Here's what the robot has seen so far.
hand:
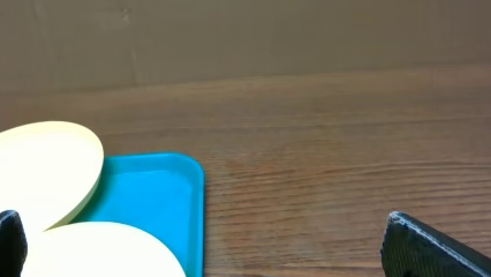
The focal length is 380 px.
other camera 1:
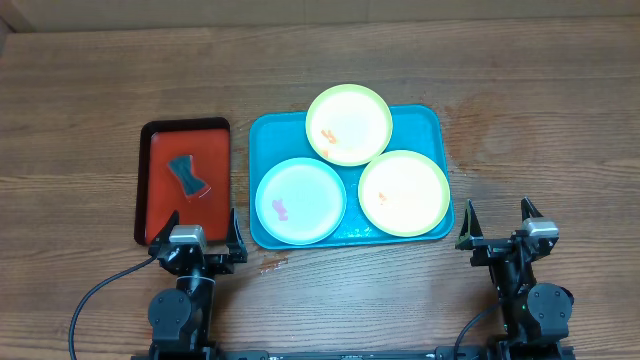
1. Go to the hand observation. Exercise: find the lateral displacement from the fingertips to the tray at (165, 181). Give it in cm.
4.0 cm to the left.
